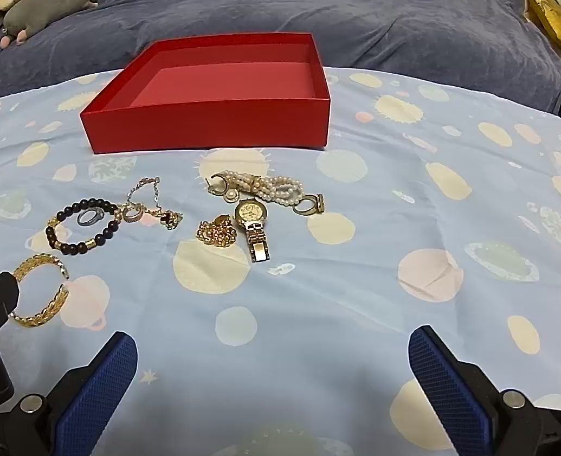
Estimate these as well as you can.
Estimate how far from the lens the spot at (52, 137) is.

about 32.8 cm

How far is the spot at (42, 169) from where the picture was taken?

about 28.8 cm

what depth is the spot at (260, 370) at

about 16.8 cm

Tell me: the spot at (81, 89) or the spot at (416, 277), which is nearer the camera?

the spot at (416, 277)

